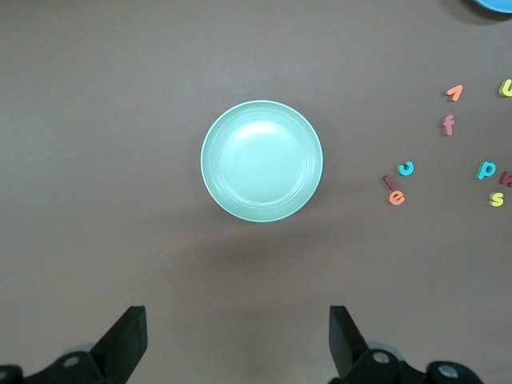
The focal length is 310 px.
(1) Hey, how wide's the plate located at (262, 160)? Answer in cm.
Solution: 19.6
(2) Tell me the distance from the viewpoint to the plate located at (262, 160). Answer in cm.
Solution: 51.8
